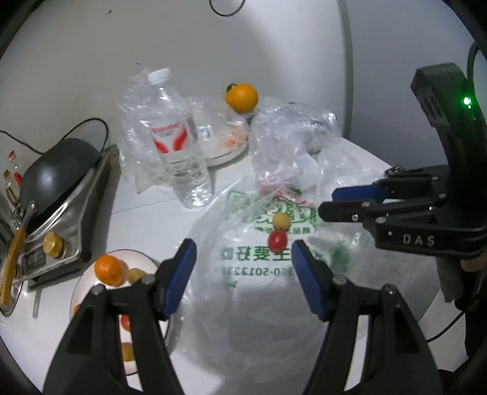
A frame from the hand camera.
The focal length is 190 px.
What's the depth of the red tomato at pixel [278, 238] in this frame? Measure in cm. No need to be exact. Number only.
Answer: 22
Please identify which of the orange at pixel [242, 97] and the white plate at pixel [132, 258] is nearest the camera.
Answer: white plate
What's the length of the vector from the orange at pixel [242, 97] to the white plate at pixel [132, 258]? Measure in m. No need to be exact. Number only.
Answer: 0.47
